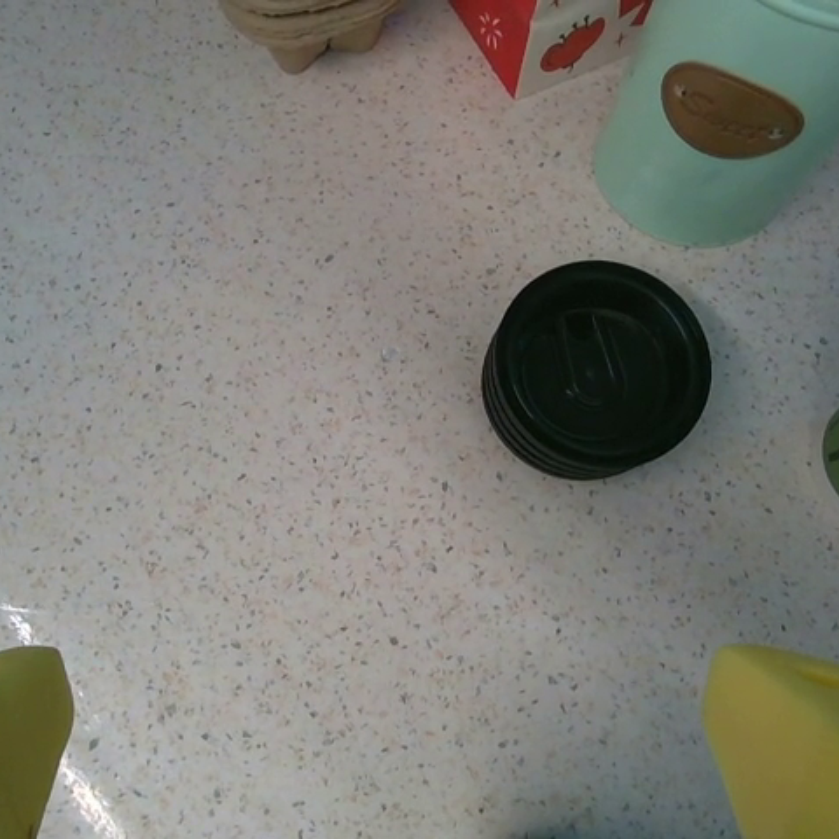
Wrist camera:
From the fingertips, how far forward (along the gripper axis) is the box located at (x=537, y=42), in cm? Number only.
33.9
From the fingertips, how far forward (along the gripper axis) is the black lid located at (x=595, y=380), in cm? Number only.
20.8
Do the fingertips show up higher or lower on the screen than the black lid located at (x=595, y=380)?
lower
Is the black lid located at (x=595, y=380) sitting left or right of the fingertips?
right
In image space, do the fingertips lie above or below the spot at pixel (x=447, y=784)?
above
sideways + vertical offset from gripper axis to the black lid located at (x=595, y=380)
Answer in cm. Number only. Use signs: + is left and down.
[-9.3, 4.1]
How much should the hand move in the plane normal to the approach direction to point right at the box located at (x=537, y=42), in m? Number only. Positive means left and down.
[-0.082, -0.095]
